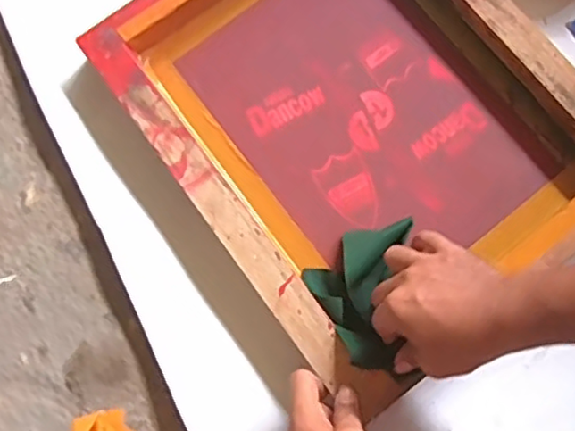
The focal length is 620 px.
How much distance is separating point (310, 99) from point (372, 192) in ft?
0.387

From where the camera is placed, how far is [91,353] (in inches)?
25.03

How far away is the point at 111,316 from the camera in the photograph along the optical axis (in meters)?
0.643

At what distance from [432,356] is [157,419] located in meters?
0.280

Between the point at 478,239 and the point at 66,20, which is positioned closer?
the point at 478,239

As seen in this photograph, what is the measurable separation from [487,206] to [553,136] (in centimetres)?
9.5

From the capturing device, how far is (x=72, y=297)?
0.651 meters

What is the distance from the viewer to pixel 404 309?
48.6 centimetres

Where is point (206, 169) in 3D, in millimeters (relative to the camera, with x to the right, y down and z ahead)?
(-76, -45, 605)

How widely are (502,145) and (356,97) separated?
15.7 centimetres

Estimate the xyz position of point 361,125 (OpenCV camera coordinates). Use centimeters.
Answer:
(7.6, -9.3, 63.0)

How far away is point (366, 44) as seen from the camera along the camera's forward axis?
642mm

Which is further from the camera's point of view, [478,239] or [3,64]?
[3,64]

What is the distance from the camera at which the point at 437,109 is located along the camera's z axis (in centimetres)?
61.8

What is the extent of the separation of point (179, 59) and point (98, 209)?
17.6cm

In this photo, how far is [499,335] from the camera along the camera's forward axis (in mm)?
455

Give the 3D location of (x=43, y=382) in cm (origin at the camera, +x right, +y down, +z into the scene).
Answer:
(-23.1, 15.8, 64.0)

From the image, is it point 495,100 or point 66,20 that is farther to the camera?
point 66,20

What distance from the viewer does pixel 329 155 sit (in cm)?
62.8

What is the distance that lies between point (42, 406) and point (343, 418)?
11.76 inches

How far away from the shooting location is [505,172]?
1.986 ft
